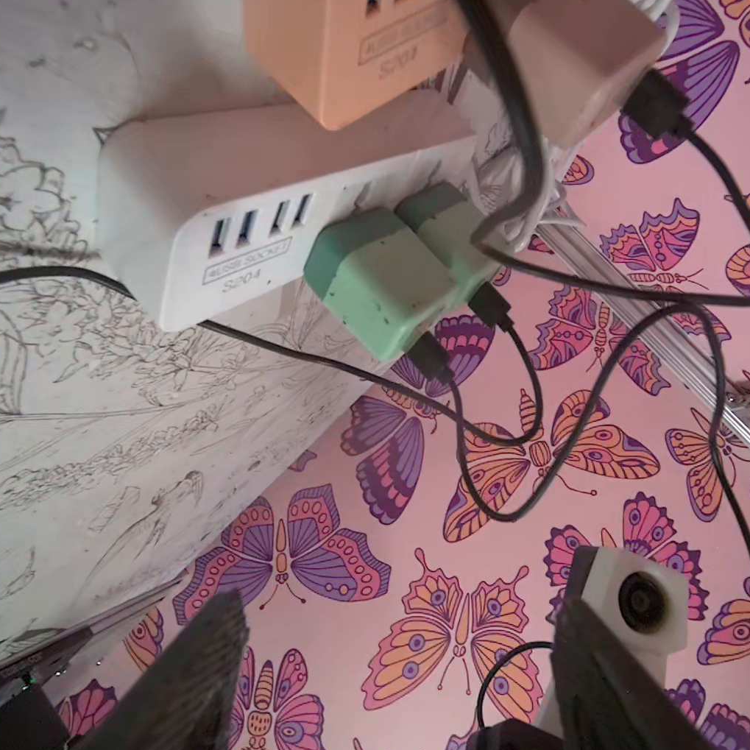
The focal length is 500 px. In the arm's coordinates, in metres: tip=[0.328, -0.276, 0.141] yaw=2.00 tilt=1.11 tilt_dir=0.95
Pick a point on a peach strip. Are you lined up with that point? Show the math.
Peach strip: pixel (331, 26)
Going straight down, the gripper lands at: (12, 169)
Gap right in the image ≈ 0.072 m
Gap up in the image ≈ 0.009 m
Image right, in the arm's axes = (cos(yaw), sin(yaw)) = (cos(2.00), sin(2.00)) = (-0.416, 0.909)
Image up, in the arm's axes = (-sin(yaw), cos(yaw)) = (-0.909, -0.416)
Move = gap right × image right + gap up × image up = 0.072 × (-0.416, 0.909) + 0.009 × (-0.909, -0.416) = (-0.038, 0.062) m
New position = tip + move = (0.328, -0.276) + (-0.038, 0.062) = (0.290, -0.214) m
Distance to move = √((-0.038)² + 0.062²) = 0.073 m
Lined up (within 0.02 m)? 0.073 ≥ 0.02, so no
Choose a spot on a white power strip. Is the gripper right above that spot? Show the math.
White power strip: pixel (193, 218)
Going straight down, the gripper lands at: (12, 169)
Gap right in the image ≈ 0.023 m
Gap up in the image ≈ -0.010 m
Image right, in the arm's axes = (cos(yaw), sin(yaw)) = (cos(2.00), sin(2.00)) = (-0.416, 0.909)
Image up, in the arm's axes = (-sin(yaw), cos(yaw)) = (-0.909, -0.416)
Move = gap right × image right + gap up × image up = 0.023 × (-0.416, 0.909) + (-0.010) × (-0.909, -0.416) = (0.000, 0.025) m
New position = tip + move = (0.328, -0.276) + (0.000, 0.025) = (0.328, -0.251) m
Distance to move = √(0.000² + 0.025²) = 0.025 m
Lined up (within 0.02 m)? 0.025 ≥ 0.02, so no
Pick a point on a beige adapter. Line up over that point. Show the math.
Beige adapter: pixel (567, 42)
Going straight down, the gripper lands at: (12, 169)
Gap right in the image ≈ 0.128 m
Gap up in the image ≈ -0.014 m, after correcting for the viewing angle (in raw pixels, the point is above the landing spot)
Image right, in the arm's axes = (cos(yaw), sin(yaw)) = (cos(2.00), sin(2.00)) = (-0.416, 0.909)
Image up, in the arm's axes = (-sin(yaw), cos(yaw)) = (-0.909, -0.416)
Move = gap right × image right + gap up × image up = 0.128 × (-0.416, 0.909) + (-0.014) × (-0.909, -0.416) = (-0.041, 0.122) m
New position = tip + move = (0.328, -0.276) + (-0.041, 0.122) = (0.287, -0.154) m
Distance to move = √((-0.041)² + 0.122²) = 0.129 m
Lined up already (within 0.02 m)? 0.129 ≥ 0.02, so no
